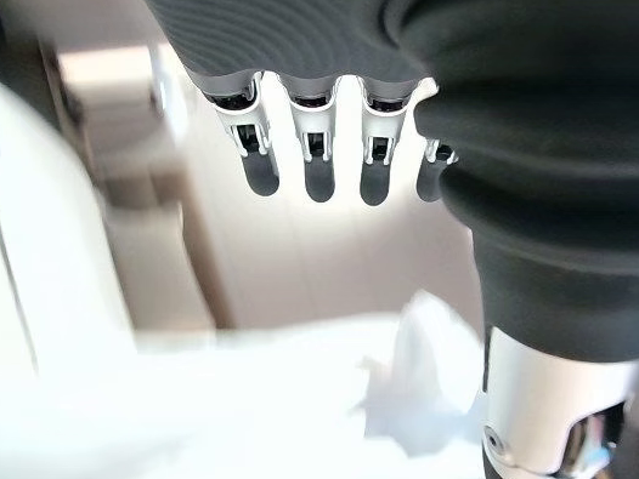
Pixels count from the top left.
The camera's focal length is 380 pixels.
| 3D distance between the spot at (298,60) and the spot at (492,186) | 2 inches |
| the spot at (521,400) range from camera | 4 inches |
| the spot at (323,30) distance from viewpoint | 3 inches |
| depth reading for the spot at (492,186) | 3 inches |
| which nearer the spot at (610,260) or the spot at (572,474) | the spot at (610,260) |
